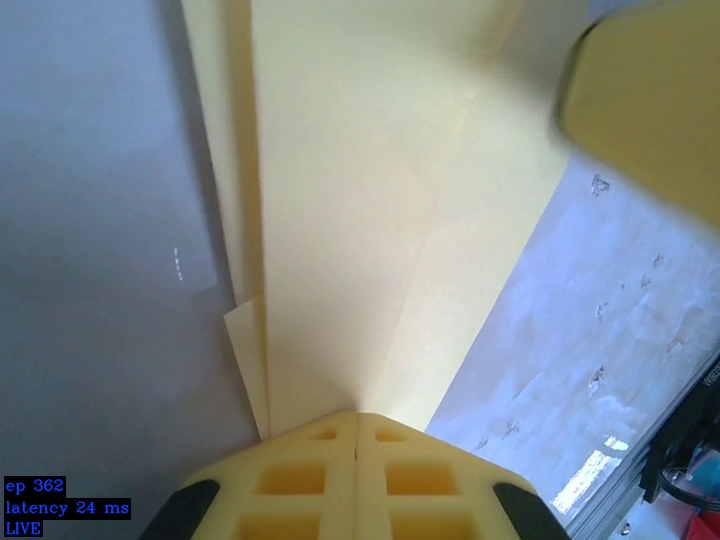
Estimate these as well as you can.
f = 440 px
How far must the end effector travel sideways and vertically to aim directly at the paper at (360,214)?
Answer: Right 0.1 cm; up 4.8 cm.
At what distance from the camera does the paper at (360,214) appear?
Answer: About 7.5 cm.
